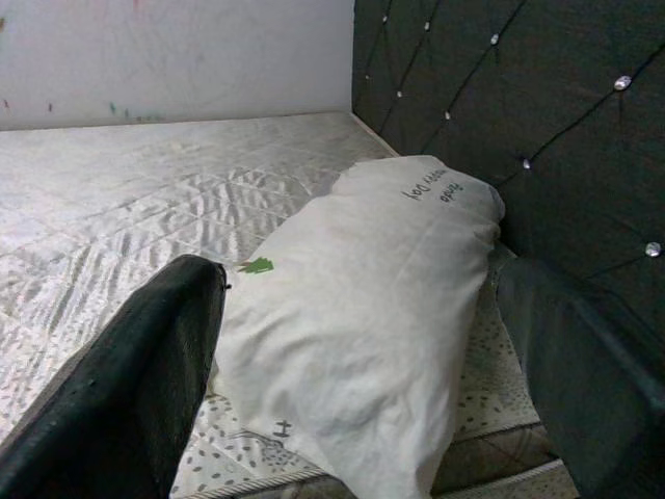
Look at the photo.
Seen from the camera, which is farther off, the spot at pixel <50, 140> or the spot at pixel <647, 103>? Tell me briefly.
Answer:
Farther: the spot at pixel <50, 140>
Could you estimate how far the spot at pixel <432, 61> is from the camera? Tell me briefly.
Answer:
Approximately 100.1 cm.
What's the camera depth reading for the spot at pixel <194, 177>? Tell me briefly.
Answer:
I'd say 110.2 cm.
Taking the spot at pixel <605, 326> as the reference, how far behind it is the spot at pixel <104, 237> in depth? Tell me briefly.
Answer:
Around 78.3 cm, I think.
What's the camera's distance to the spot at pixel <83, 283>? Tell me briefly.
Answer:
It's 72.8 cm away.
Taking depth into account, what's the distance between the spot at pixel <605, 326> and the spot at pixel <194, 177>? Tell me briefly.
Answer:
About 112.5 cm, straight-line.
